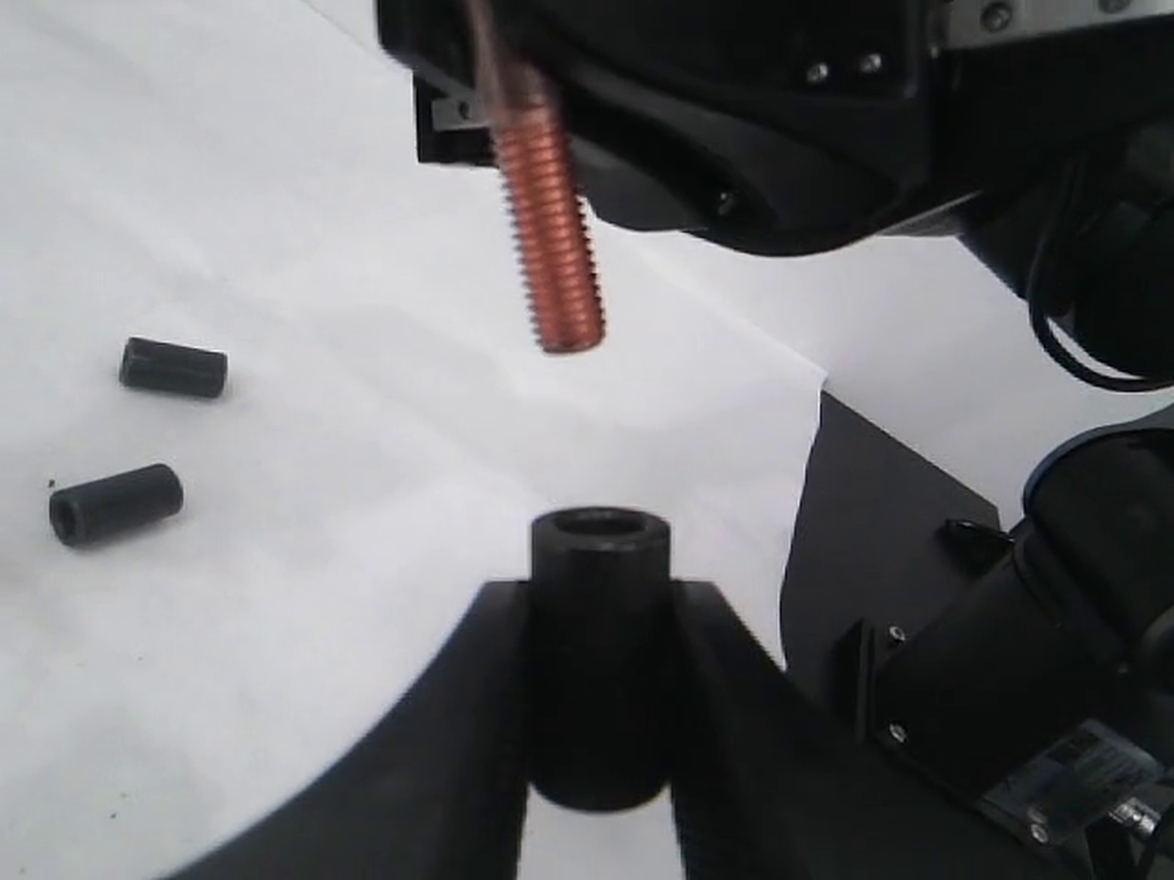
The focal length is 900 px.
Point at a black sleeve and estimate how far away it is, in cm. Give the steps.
Position in the image: (597, 706)
Endpoints: (599, 506), (599, 813)
Apparent size = 813 − 506 = 307 px
Physical size ≈ 3.6 cm
Distance = focal length × physical size ÷ apparent size = 900 × 3.6 ÷ 307 = 10.6 cm
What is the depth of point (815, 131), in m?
0.123
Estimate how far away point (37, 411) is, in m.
0.299
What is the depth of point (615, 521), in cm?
11.5
